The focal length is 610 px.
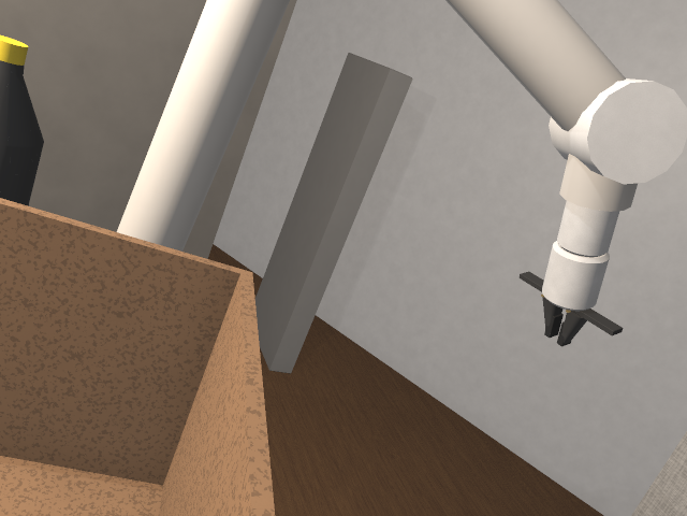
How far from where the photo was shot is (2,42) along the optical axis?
510 mm

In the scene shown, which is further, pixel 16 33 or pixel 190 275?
pixel 16 33

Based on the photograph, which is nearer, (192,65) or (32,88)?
(192,65)

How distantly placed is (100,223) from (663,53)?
2393 millimetres

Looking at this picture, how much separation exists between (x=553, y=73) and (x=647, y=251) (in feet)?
7.34

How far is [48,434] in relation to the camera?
0.52 m

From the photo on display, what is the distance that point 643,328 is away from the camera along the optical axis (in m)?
2.52

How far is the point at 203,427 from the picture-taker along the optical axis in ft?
1.44

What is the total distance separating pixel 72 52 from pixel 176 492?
0.54 meters

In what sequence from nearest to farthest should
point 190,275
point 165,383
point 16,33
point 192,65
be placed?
point 190,275
point 165,383
point 192,65
point 16,33

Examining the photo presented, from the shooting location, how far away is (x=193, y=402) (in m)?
0.53

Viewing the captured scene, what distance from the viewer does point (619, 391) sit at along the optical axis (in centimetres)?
258.1

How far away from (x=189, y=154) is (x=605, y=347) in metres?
2.44

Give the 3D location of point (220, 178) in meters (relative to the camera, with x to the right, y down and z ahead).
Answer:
(-0.172, -0.111, 0.862)

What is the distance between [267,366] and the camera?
2.70 meters

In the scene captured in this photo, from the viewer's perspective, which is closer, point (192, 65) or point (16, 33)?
point (192, 65)

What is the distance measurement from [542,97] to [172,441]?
1.473 feet

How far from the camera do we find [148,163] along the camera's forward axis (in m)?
0.58

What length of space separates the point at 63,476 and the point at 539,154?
2543 mm

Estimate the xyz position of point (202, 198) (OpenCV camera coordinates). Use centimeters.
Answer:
(-14.0, -5.9, 60.8)

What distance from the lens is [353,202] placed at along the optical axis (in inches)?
97.20

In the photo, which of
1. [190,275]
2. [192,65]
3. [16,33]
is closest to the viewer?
[190,275]

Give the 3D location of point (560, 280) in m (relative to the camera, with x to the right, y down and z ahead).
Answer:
(0.220, 0.022, 0.623)
